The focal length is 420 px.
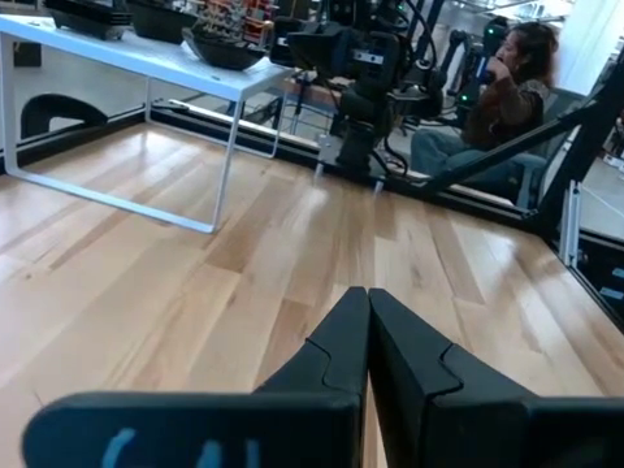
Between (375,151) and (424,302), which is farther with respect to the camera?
(375,151)

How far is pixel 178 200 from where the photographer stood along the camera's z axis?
505 millimetres

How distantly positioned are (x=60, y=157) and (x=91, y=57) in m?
0.18

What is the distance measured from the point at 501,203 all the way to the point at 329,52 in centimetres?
46.0

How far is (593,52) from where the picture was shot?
3.99m

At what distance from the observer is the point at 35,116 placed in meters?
0.57

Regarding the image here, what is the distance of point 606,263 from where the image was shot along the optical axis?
735mm

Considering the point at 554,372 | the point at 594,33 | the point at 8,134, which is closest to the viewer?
the point at 554,372

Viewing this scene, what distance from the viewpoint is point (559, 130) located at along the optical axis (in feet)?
2.17

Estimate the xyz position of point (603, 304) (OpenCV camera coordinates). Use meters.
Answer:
(0.390, 0.095, 0.538)

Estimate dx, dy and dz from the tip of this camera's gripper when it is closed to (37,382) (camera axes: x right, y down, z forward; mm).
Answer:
(-177, 67, 144)

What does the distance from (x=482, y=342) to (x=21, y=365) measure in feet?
1.21

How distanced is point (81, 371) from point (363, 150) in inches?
22.12

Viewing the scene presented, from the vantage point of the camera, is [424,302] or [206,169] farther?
[206,169]

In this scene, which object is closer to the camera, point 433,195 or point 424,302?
point 424,302

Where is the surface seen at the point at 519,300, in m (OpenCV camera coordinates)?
(0.252, 0.081, 0.496)

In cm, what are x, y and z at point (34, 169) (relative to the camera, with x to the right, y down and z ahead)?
(-30.8, -7.1, 48.1)

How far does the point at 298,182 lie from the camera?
0.66 metres

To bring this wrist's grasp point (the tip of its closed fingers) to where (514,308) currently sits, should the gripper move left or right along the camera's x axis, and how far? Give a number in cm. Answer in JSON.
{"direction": "right", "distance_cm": 21.8}

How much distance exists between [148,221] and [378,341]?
405mm

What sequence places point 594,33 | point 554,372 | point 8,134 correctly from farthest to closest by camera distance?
point 594,33, point 8,134, point 554,372

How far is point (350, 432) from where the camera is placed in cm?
3.5

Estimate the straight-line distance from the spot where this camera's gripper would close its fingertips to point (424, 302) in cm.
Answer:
35.1

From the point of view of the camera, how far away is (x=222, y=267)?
0.41 meters

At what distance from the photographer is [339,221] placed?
0.57 metres

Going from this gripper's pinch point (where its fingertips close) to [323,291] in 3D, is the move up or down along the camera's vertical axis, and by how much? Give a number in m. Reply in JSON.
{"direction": "down", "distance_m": 0.036}

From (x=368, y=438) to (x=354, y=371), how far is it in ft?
0.79
